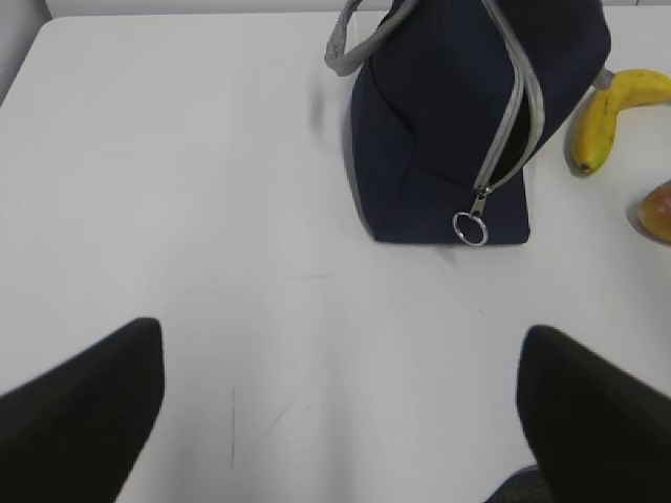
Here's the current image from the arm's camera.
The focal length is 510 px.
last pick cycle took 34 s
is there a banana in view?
Yes
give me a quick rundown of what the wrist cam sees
A dark navy fabric item with grey trim and a metal ring sits at the top of a mostly empty white surface. To its right are a banana and a rounded orange-brown item cut off by the frame edge. Two dark, blurry gripper fingers show at the bottom corners.
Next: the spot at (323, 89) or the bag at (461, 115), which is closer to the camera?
bag at (461, 115)
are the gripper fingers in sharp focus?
No, they're blurry
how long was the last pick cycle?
34 s
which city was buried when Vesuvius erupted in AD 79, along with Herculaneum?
Pompeii was buried in that eruption.
